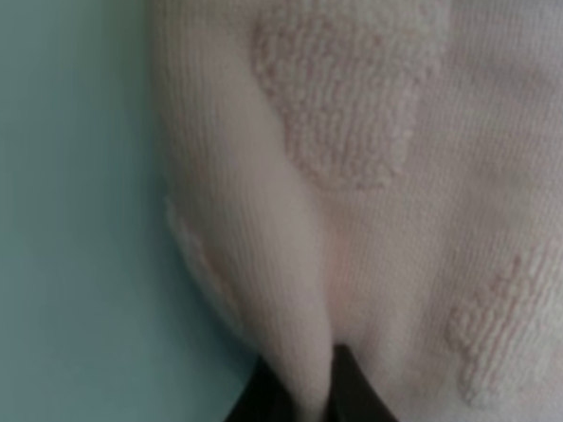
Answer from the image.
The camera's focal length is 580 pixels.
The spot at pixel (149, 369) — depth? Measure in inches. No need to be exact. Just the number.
5
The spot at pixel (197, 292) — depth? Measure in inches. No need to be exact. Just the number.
4
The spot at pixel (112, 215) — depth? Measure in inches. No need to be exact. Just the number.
4
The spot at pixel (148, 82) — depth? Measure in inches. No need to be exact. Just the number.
4
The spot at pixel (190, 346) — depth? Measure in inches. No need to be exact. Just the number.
4
